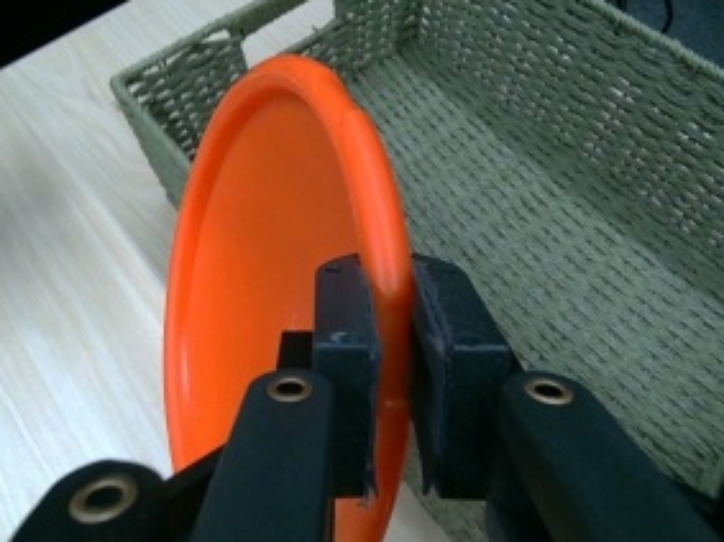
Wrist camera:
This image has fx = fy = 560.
(1) Work out how far the plate at pixel (267,287) is from the camera's viewpoint.
Solution: 207 millimetres.
